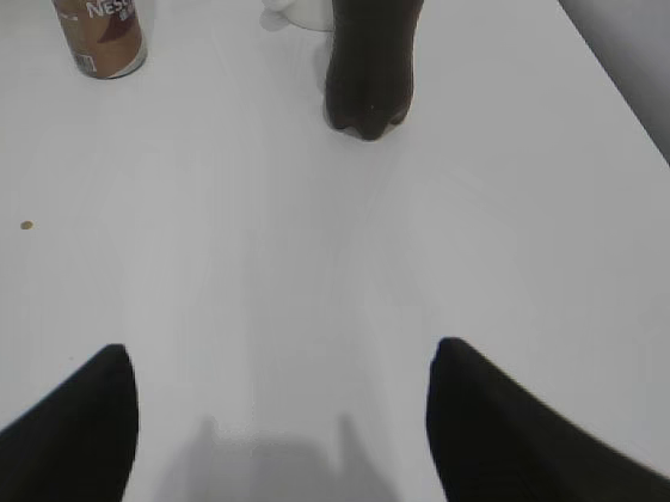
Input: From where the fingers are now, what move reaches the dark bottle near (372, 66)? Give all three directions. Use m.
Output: 0.058 m right / 0.036 m up / 0.268 m forward
